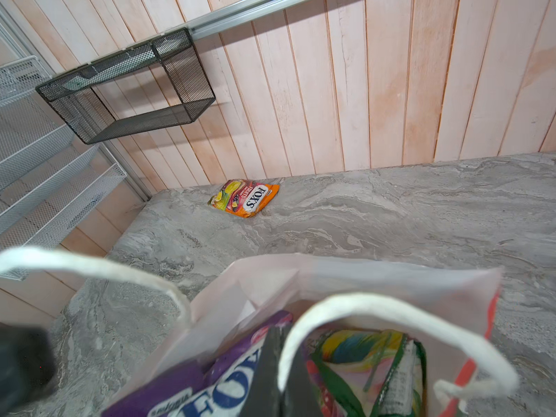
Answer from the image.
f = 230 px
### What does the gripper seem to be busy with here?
It seems to be packing or unpacking snack packets using a bag with rope handles.

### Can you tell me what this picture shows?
An open white bag with rope handles holds colourful packages, with an orange and yellow Fox's packet lying behind it near a wood-panelled wall and a black mesh shelf.

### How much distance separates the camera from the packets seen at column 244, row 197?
I'd say 59.7cm.

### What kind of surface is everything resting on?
A grey marble-patterned surface

